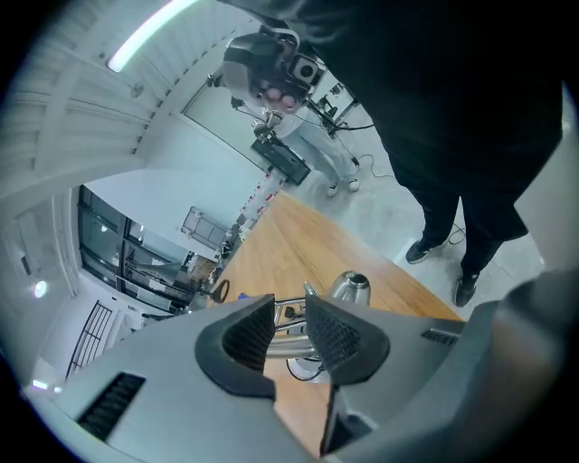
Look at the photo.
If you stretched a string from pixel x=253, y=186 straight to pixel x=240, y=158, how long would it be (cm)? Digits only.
61.3

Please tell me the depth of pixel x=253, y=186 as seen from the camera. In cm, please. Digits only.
264.2

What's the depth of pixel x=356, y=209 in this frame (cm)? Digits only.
128.5

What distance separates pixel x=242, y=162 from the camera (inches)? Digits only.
94.9

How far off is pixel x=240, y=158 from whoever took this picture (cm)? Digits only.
237.0

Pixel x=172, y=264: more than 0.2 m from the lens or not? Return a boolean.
True

